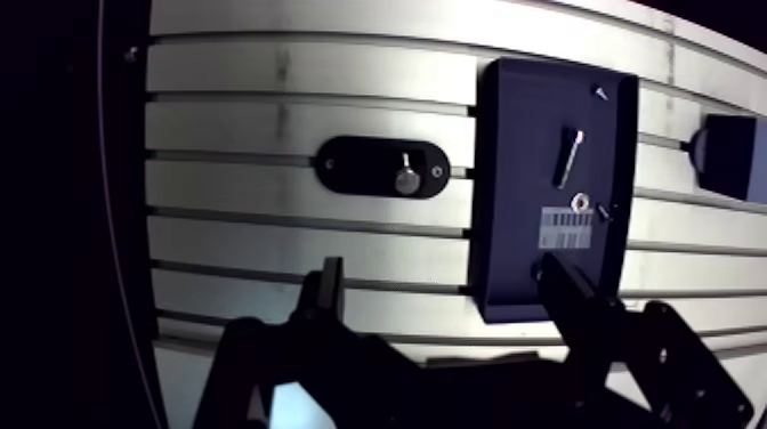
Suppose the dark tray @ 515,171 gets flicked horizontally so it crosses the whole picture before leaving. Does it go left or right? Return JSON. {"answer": "left"}
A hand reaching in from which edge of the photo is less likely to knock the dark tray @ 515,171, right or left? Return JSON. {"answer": "left"}
